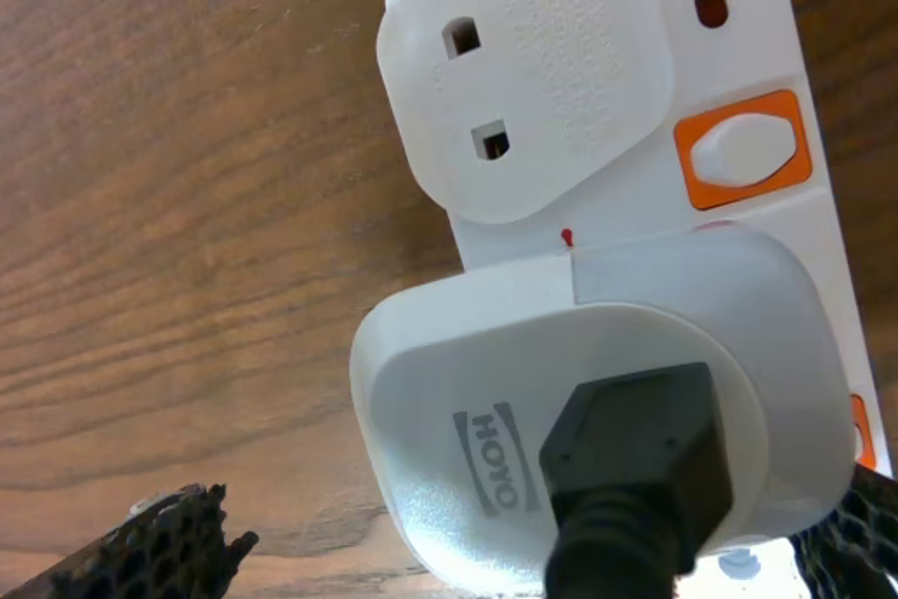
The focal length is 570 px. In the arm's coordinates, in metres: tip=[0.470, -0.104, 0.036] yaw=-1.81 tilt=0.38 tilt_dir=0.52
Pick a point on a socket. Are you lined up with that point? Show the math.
Socket: pixel (817, 243)
Spot straight below the gripper: (479, 516)
Offset right in the picture: about 0.054 m
Offset up in the picture: about 0.046 m
Picture right, in the arm's axes = (cos(yaw), sin(yaw)) = (cos(-1.81), sin(-1.81)) = (-0.237, -0.972)
Picture up, in the arm's axes = (-sin(yaw), cos(yaw)) = (0.972, -0.237)
Move = offset right * picture right + offset up * picture up = 0.054 * (-0.237, -0.972) + 0.046 * (0.972, -0.237) = (0.032, -0.063) m
Goal = tip + move = (0.470, -0.104) + (0.032, -0.063) = (0.502, -0.167) m
Distance to move = sqrt(0.032^2 + (-0.063)^2) = 0.071 m
Lined up (within 0.02 m)? 0.071 >= 0.02, so no
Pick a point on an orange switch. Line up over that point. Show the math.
Orange switch: pixel (744, 148)
Spot straight below the gripper: (479, 516)
Offset right in the picture: about 0.040 m
Offset up in the picture: about 0.061 m
Picture right, in the arm's axes = (cos(yaw), sin(yaw)) = (cos(-1.81), sin(-1.81)) = (-0.237, -0.972)
Picture up, in the arm's axes = (-sin(yaw), cos(yaw)) = (0.972, -0.237)
Move = offset right * picture right + offset up * picture up = 0.040 * (-0.237, -0.972) + 0.061 * (0.972, -0.237) = (0.050, -0.053) m
Goal = tip + move = (0.470, -0.104) + (0.050, -0.053) = (0.520, -0.157) m
Distance to move = sqrt(0.050^2 + (-0.053)^2) = 0.073 m
Lined up before moving (within 0.02 m)? 0.073 >= 0.02, so no
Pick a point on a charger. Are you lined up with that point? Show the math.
Charger: pixel (627, 460)
Spot straight below the gripper: (479, 516)
Offset right in the picture: about 0.025 m
Offset up in the picture: about 0.030 m
Picture right, in the arm's axes = (cos(yaw), sin(yaw)) = (cos(-1.81), sin(-1.81)) = (-0.237, -0.972)
Picture up, in the arm's axes = (-sin(yaw), cos(yaw)) = (0.972, -0.237)
Move = offset right * picture right + offset up * picture up = 0.025 * (-0.237, -0.972) + 0.030 * (0.972, -0.237) = (0.023, -0.031) m
Goal = tip + move = (0.470, -0.104) + (0.023, -0.031) = (0.493, -0.135) m
Distance to move = sqrt(0.023^2 + (-0.031)^2) = 0.039 m
Lined up (within 0.02 m)? 0.039 >= 0.02, so no
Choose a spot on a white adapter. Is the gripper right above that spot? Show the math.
White adapter: pixel (450, 400)
Spot straight below the gripper: (479, 516)
Offset right in the picture: about 0.000 m
Offset up in the picture: about 0.025 m
Picture right, in the arm's axes = (cos(yaw), sin(yaw)) = (cos(-1.81), sin(-1.81)) = (-0.237, -0.972)
Picture up, in the arm's axes = (-sin(yaw), cos(yaw)) = (0.972, -0.237)
Move = offset right * picture right + offset up * picture up = 0.000 * (-0.237, -0.972) + 0.025 * (0.972, -0.237) = (0.024, -0.006) m
Goal = tip + move = (0.470, -0.104) + (0.024, -0.006) = (0.494, -0.110) m
Distance to move = sqrt(0.024^2 + (-0.006)^2) = 0.025 m
Lined up (within 0.02 m)? 0.025 >= 0.02, so no
